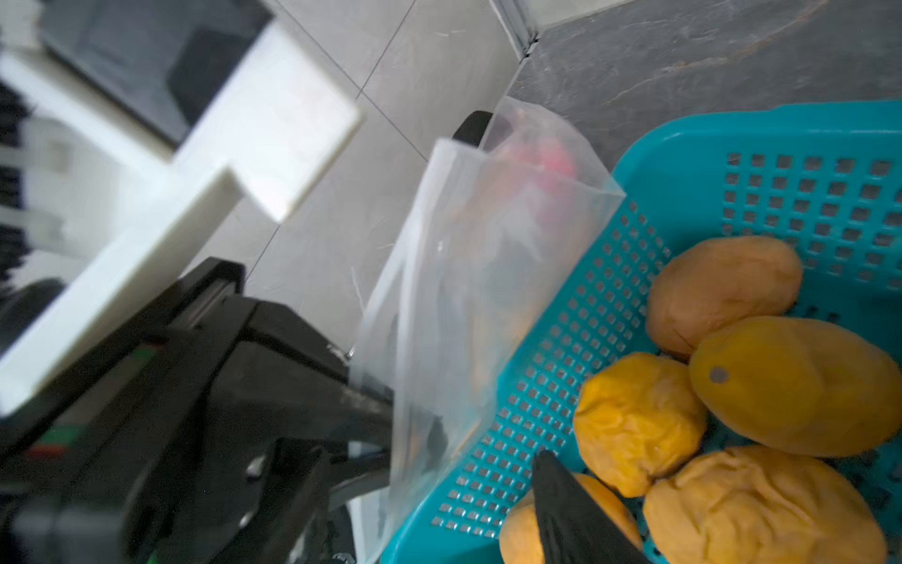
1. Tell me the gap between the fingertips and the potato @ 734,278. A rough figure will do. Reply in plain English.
Distance from the fingertips to the potato @ 734,278: 0.21 metres.
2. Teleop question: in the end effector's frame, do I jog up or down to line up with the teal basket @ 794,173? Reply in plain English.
Shift up.
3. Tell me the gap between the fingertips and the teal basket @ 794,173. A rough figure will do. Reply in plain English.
Distance from the fingertips to the teal basket: 0.23 metres.
